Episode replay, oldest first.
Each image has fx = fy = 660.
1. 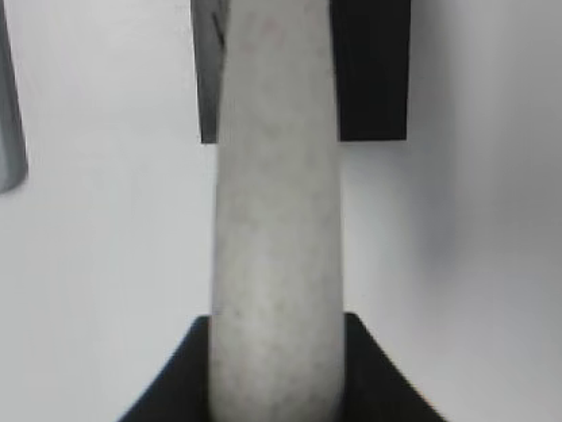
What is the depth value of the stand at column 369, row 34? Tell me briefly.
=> Somewhere near 21.6 cm.
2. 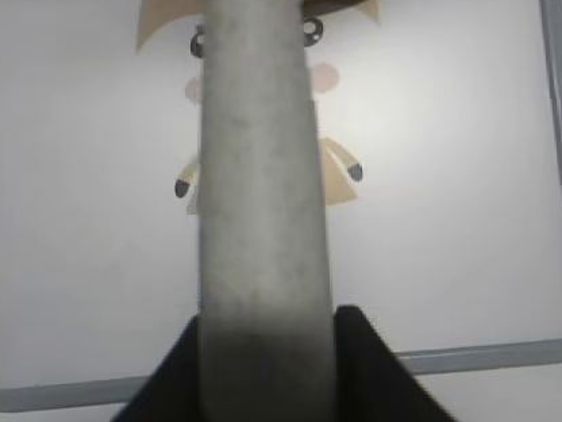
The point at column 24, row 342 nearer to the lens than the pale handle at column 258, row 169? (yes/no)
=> No
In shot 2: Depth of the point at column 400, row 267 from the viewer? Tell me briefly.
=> Depth: 24.1 cm.
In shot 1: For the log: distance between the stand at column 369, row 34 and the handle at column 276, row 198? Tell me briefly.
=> 14.6 cm or so.
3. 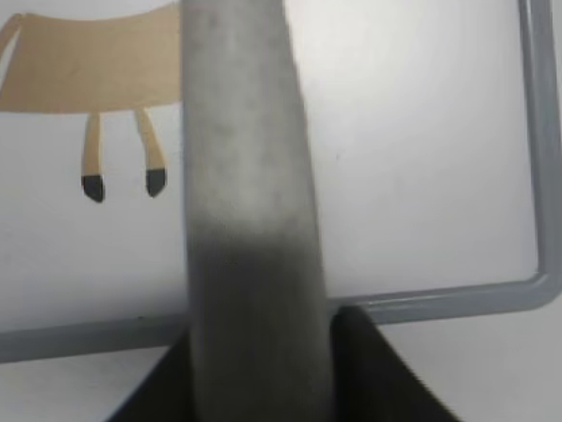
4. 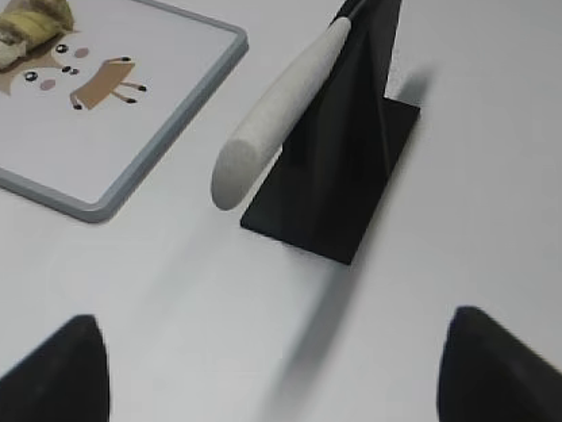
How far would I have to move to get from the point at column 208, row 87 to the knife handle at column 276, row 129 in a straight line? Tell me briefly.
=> 24.8 cm or so.
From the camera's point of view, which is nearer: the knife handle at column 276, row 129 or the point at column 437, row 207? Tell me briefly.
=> The knife handle at column 276, row 129 is the nearer one.
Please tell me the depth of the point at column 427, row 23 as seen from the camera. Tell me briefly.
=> 58.7 cm or so.
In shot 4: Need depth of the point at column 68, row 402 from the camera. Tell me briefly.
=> The point at column 68, row 402 sits about 9.8 cm away.
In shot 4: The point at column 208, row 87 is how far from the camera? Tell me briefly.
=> About 52.6 cm from the camera.
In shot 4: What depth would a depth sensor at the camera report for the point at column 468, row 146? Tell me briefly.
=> It's 49.7 cm away.
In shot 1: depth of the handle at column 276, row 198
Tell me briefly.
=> 8.5 cm, roughly.
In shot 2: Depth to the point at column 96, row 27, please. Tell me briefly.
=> Roughly 25.4 cm from the viewpoint.
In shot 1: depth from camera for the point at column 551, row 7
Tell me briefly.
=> 24.0 cm, roughly.
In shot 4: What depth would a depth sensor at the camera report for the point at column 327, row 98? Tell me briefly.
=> Approximately 34.6 cm.
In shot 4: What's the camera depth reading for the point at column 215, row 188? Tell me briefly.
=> 28.7 cm or so.
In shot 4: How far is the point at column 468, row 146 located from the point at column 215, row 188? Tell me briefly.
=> That's roughly 27.1 cm.
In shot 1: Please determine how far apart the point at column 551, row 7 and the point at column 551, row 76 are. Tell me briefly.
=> Close to 2.4 cm.
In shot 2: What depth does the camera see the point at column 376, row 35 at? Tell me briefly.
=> About 24.7 cm.
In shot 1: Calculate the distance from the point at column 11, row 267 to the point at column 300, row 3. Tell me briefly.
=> About 23.0 cm apart.
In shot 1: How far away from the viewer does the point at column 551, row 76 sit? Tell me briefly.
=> That's 24.8 cm.
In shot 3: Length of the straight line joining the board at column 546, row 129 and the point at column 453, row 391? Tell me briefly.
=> Looks like 7.4 cm.
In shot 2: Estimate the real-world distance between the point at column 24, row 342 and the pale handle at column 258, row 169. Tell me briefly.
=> 19.1 cm
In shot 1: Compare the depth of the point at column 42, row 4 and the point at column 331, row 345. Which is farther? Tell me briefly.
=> That's the point at column 42, row 4.
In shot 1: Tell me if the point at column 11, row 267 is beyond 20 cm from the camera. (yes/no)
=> Yes
